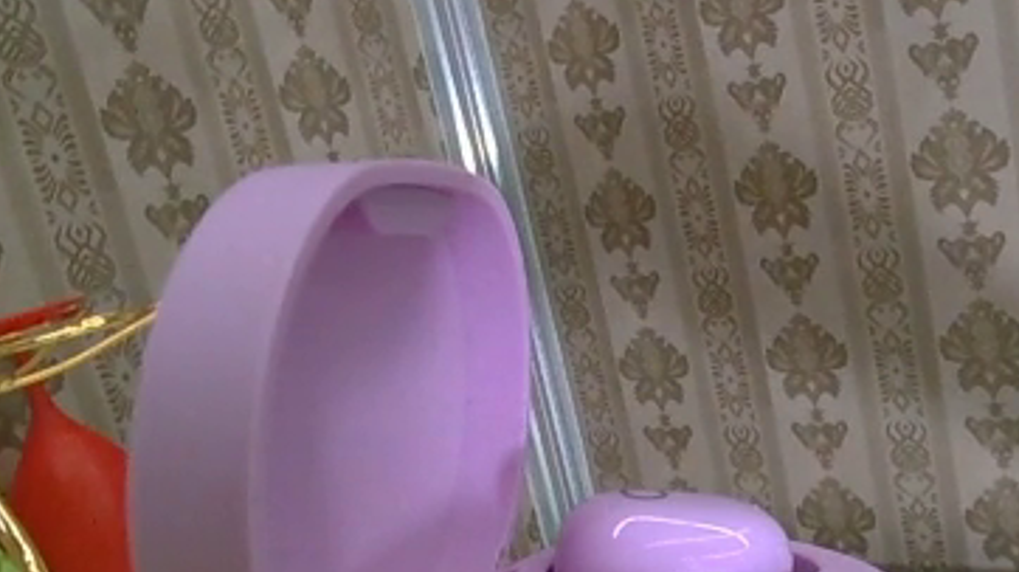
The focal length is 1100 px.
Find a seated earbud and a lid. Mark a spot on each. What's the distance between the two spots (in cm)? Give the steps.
Seated earbud: at (637, 550), depth ~ 8.8 cm
Lid: at (330, 409), depth ~ 8.2 cm
Gap in the image plane ~ 2.6 cm
Depth gap = 8.8 - 8.2 = 0.6 cm
Total distance = sqrt(gap in the image plane**2 + depth gap**2) = sqrt(2.6**2 + 0.6**2) = 2.7 cm
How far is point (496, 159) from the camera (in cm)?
93.2
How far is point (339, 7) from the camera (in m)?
0.839
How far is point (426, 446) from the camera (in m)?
0.095
